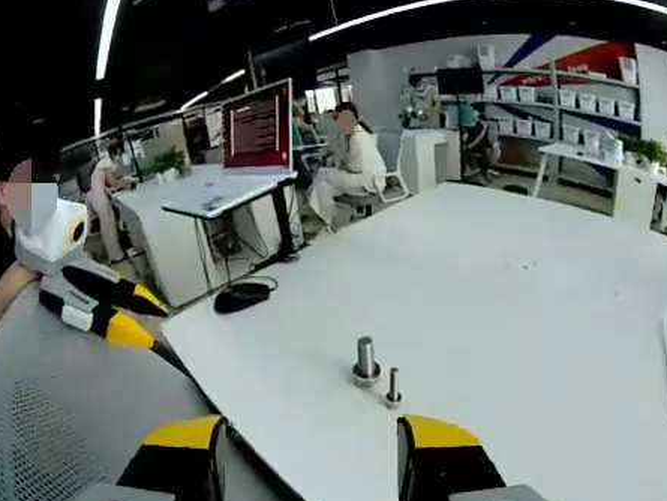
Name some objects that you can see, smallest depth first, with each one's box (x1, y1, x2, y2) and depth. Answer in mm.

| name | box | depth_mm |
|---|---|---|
| computer monitor | [222, 80, 292, 172] | 810 |
| white desk | [112, 165, 280, 308] | 2173 |
| white storage bin | [477, 45, 496, 70] | 3500 |

